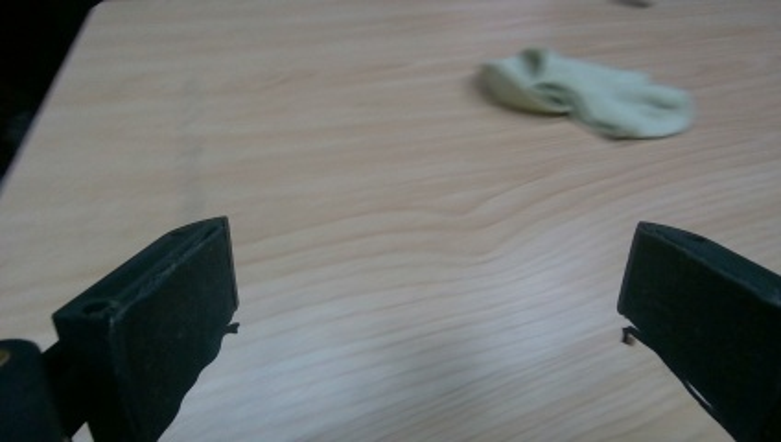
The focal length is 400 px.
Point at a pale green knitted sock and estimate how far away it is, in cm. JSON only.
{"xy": [540, 81], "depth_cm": 26.2}
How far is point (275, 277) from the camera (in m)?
0.16
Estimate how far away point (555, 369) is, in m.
0.14
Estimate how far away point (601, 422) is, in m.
0.12
